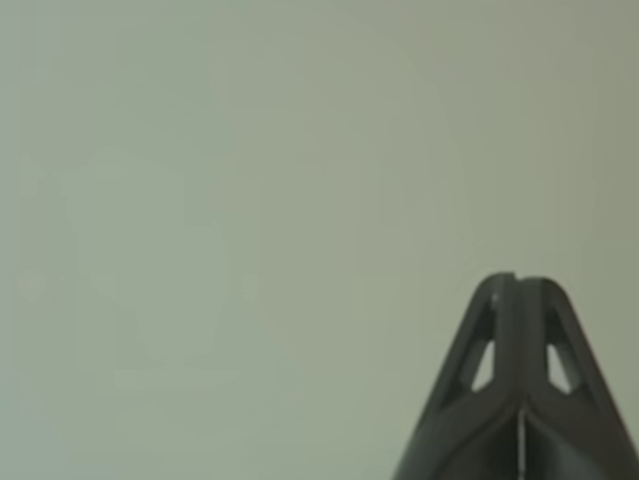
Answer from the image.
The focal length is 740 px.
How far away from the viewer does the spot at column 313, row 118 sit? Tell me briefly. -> The camera sees the spot at column 313, row 118 at a depth of 65.2 cm.
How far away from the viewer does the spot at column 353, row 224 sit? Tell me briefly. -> The camera sees the spot at column 353, row 224 at a depth of 69.8 cm.
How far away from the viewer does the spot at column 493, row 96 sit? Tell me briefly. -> The camera sees the spot at column 493, row 96 at a depth of 62.0 cm.
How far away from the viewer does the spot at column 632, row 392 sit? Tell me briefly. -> The camera sees the spot at column 632, row 392 at a depth of 76.1 cm.
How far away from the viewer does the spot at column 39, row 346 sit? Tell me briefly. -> The camera sees the spot at column 39, row 346 at a depth of 79.6 cm.
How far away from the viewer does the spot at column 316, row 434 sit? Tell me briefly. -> The camera sees the spot at column 316, row 434 at a depth of 82.9 cm.
